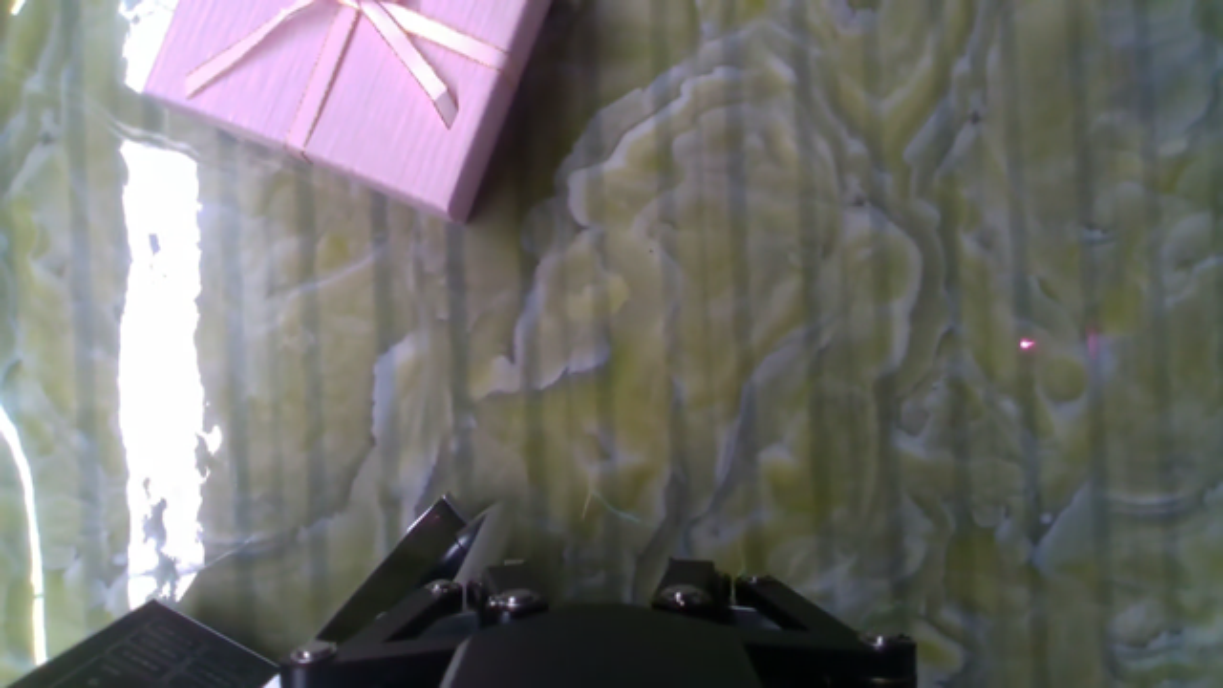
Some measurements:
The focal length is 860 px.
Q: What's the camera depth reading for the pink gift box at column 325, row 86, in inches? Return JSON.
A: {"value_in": 15.8}
